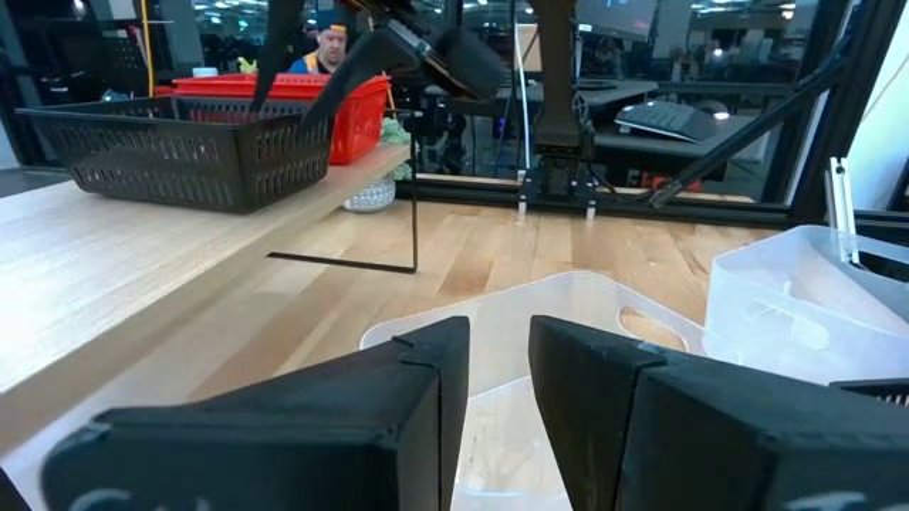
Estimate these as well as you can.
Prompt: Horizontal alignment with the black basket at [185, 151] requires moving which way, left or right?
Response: Easy: left.

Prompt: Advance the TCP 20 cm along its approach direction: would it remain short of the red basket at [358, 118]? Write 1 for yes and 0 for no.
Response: 1

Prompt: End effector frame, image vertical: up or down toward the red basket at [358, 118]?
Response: In the picture, up.

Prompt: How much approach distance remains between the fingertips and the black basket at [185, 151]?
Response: Approximately 15.7 cm.

